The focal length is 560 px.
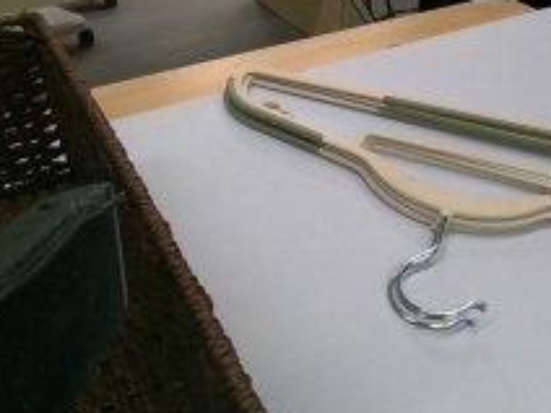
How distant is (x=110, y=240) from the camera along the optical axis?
0.285 ft

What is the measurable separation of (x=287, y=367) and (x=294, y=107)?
24.6 cm

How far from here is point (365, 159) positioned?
0.402 m

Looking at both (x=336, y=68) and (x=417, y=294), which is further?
(x=336, y=68)

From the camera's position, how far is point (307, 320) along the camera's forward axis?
12.15 inches

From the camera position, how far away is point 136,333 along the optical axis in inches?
11.63

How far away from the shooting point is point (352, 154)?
1.335ft

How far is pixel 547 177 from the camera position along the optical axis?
0.398 meters

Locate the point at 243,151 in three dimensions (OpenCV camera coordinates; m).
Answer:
(-0.023, -0.041, 0.425)

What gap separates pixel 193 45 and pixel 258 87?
1459 millimetres

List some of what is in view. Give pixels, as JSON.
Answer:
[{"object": "hanger", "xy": [502, 201]}]

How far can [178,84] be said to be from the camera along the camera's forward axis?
21.08 inches

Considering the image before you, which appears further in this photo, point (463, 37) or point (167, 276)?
point (463, 37)

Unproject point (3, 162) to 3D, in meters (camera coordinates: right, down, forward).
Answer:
(-0.169, -0.028, 0.366)

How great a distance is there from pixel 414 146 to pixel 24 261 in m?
0.380

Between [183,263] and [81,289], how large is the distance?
0.323 feet

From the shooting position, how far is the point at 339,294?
322mm
